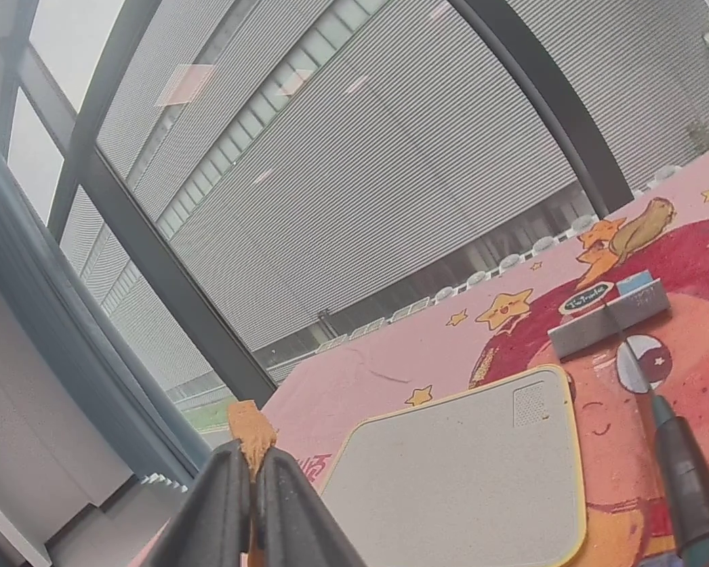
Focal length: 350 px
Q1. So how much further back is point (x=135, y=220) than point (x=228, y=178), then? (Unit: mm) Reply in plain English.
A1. Roughly 214 mm.

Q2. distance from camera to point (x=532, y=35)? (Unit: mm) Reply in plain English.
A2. It's 603 mm away.

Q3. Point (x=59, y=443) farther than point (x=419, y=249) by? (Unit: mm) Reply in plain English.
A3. 1206 mm, approximately.

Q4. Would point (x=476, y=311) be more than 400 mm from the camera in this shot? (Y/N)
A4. Y

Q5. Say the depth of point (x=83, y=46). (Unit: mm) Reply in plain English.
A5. It's about 1054 mm away.

